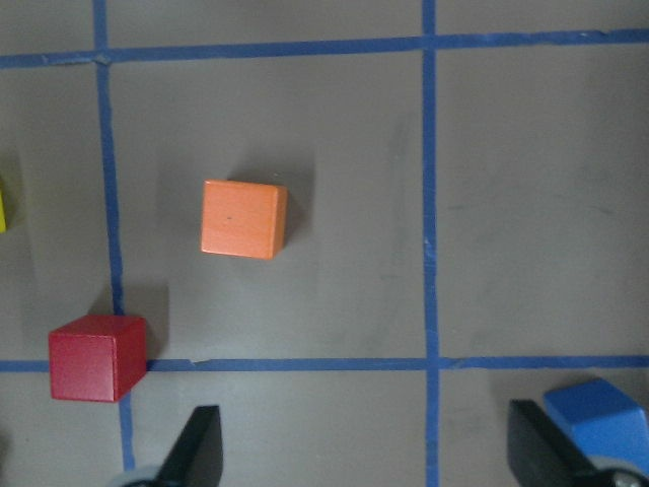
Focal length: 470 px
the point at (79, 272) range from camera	0.37 m.
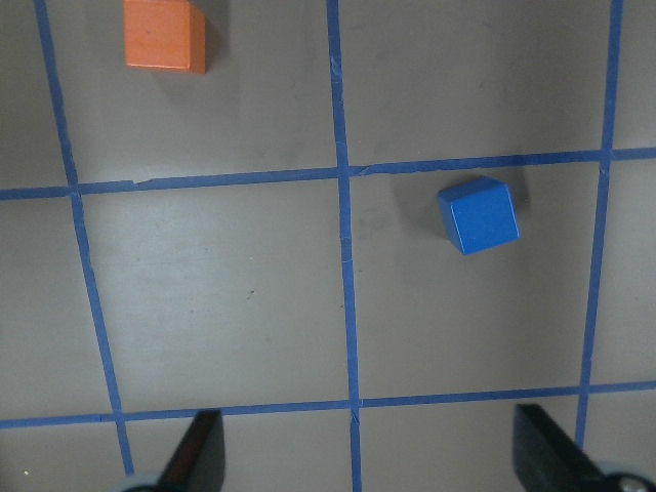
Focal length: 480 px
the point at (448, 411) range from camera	0.50 m.
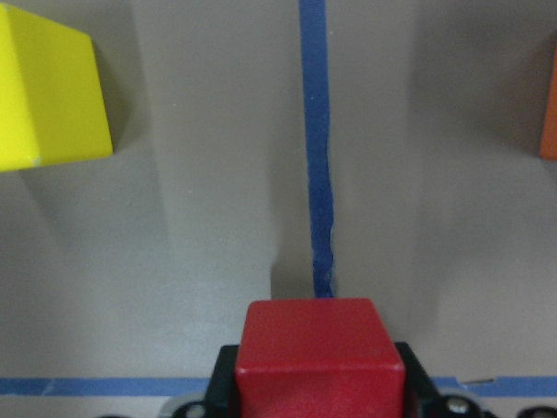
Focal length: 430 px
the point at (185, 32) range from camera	0.17 m.
